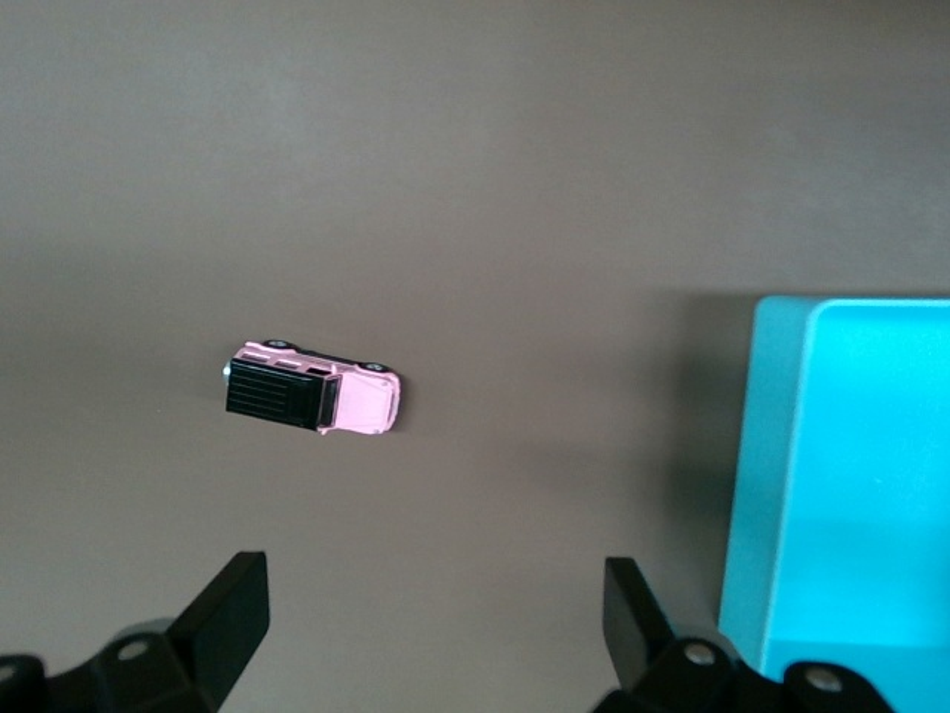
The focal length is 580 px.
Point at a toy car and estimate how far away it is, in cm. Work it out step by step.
Pixel: (282, 382)
Endpoints: (225, 368), (397, 409)
Size in pixels = √((397 - 225)² + (409 - 368)²) = 177 px
Actual size ≈ 12.5 cm
Depth = focal length · actual size / size in pixels = 580 · 12.5 / 177 = 41.0 cm
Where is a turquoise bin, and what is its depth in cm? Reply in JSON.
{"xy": [839, 535], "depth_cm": 46.8}
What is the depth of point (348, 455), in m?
0.48
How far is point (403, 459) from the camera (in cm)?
47.9
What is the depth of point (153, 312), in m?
0.46
